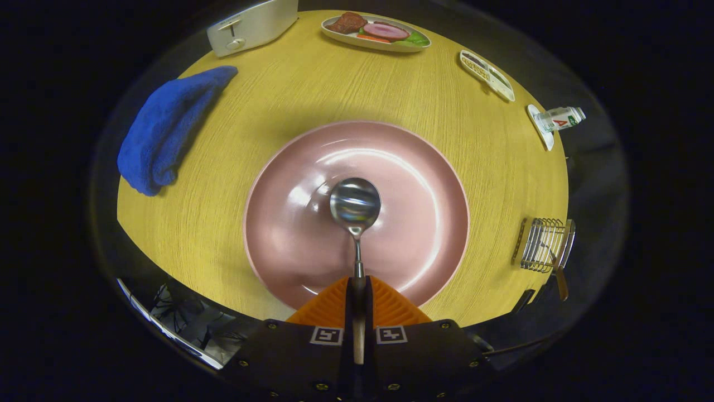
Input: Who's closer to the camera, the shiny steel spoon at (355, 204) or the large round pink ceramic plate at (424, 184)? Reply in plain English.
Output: Between the shiny steel spoon at (355, 204) and the large round pink ceramic plate at (424, 184), the one that comes first in depth is the shiny steel spoon.
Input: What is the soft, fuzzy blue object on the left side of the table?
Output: It looks like a folded blue towel or cloth.
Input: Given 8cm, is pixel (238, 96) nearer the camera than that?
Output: No
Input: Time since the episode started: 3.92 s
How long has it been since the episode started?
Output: It has been 3.92 seconds since the episode started.
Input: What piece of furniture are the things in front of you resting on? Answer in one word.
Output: Table
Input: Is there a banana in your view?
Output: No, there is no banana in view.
